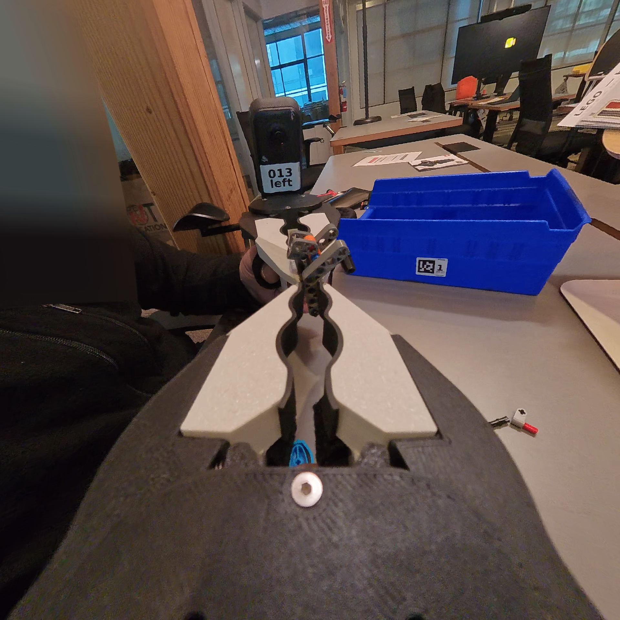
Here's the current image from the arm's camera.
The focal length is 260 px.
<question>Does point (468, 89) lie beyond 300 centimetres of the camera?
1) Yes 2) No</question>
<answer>1) Yes</answer>
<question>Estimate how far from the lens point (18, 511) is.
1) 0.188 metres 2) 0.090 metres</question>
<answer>1) 0.188 metres</answer>
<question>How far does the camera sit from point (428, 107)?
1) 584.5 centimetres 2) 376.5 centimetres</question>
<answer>2) 376.5 centimetres</answer>
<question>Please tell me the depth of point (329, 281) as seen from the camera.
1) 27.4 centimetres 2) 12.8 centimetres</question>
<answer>1) 27.4 centimetres</answer>
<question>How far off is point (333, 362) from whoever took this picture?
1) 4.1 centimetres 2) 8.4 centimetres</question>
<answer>2) 8.4 centimetres</answer>
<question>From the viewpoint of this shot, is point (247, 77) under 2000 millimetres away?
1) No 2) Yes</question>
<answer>1) No</answer>
